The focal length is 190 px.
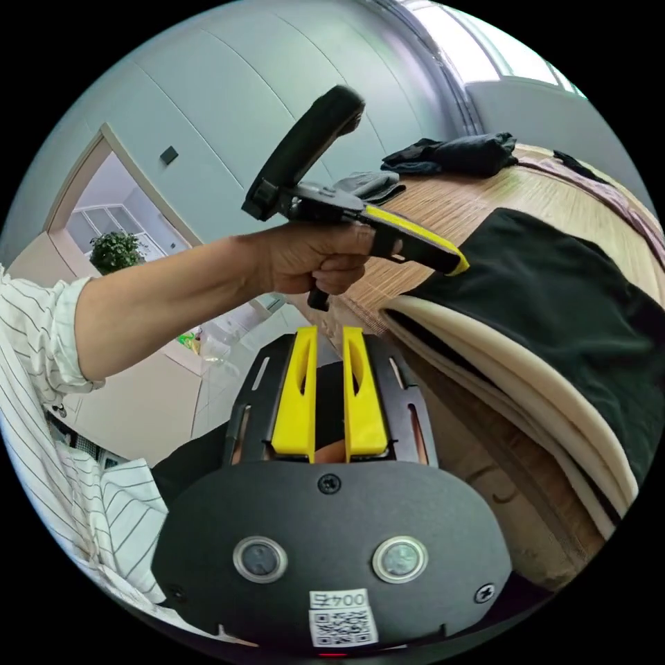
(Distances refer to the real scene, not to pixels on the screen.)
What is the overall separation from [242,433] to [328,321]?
32.2cm

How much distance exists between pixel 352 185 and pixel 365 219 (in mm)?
642

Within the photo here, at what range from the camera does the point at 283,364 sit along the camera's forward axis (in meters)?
0.090

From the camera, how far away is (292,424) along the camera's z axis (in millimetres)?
66

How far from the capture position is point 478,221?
0.841 feet

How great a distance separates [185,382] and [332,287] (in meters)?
1.923

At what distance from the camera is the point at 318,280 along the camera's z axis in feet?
0.568

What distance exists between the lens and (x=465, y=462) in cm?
11.6

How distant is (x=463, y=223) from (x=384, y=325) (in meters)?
0.266

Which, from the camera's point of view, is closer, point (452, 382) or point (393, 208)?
point (452, 382)

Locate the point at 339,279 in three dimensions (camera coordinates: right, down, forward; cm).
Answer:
(0.7, -5.0, 16.6)

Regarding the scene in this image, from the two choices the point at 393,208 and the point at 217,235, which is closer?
the point at 393,208

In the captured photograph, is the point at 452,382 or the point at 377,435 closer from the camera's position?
the point at 377,435

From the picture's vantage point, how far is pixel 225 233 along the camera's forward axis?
1089 mm

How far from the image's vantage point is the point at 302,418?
68 millimetres

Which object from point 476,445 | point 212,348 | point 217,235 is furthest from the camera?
point 212,348

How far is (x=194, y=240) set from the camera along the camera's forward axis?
990 mm

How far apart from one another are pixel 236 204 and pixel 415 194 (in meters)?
1.144

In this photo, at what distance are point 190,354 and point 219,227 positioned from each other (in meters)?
1.375

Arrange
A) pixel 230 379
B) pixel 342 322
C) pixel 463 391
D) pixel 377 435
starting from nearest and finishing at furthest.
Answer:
1. pixel 377 435
2. pixel 463 391
3. pixel 342 322
4. pixel 230 379

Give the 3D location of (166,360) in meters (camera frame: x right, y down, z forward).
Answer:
(-1.517, 0.226, 1.381)

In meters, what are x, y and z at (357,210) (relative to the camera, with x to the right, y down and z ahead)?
(0.019, -0.092, 0.125)

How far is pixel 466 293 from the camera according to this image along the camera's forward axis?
0.173m
